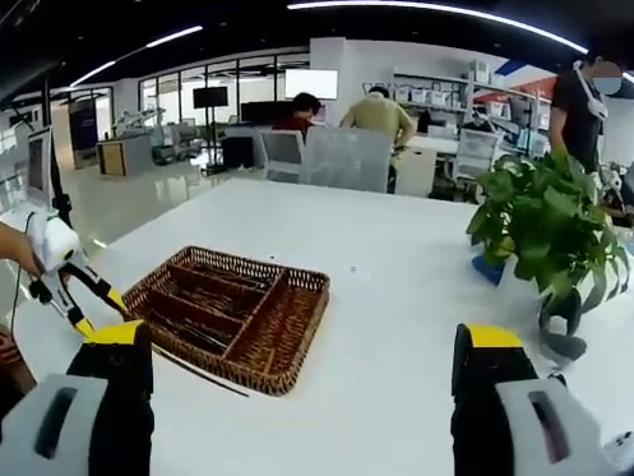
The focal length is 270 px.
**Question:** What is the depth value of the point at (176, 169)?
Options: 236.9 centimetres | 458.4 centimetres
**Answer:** 458.4 centimetres

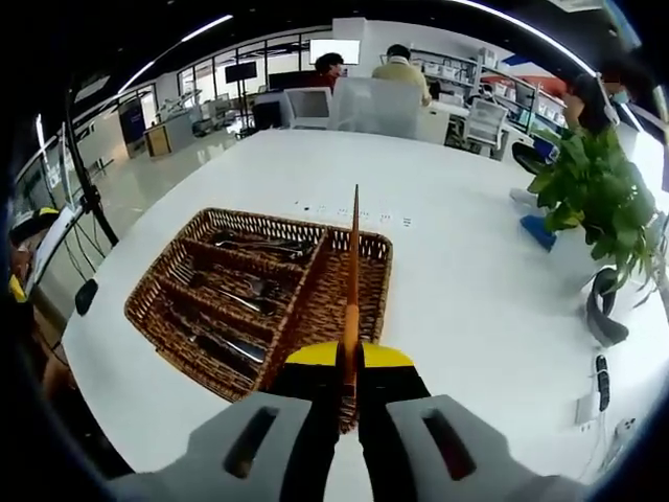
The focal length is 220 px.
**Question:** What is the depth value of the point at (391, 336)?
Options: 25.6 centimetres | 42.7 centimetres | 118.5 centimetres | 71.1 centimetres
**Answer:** 25.6 centimetres

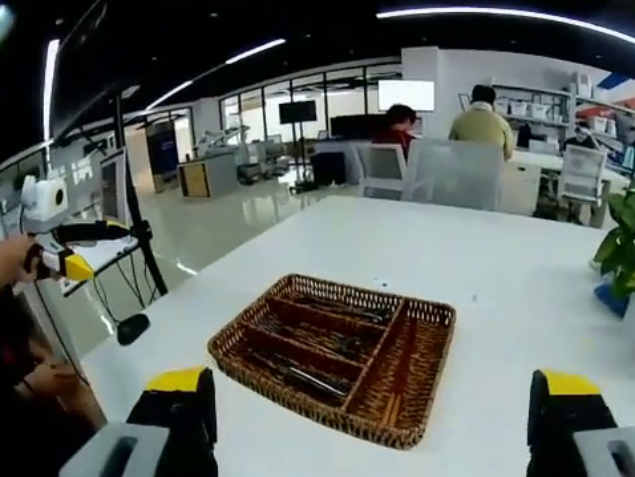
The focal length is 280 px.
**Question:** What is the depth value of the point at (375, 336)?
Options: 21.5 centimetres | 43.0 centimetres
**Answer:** 43.0 centimetres

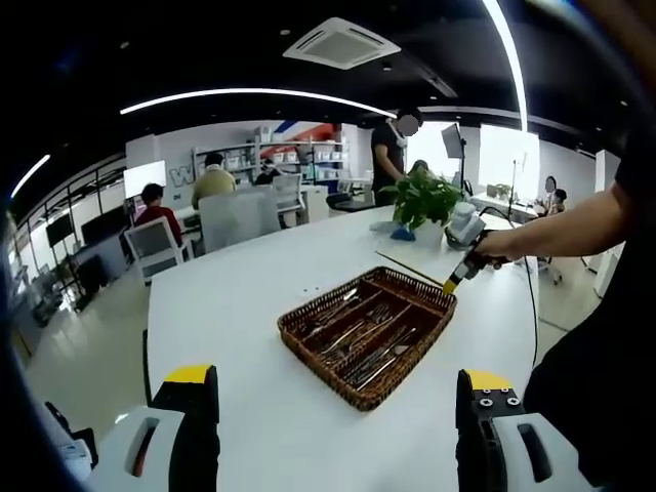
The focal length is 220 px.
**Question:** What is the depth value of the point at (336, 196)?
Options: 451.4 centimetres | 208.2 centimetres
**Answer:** 208.2 centimetres

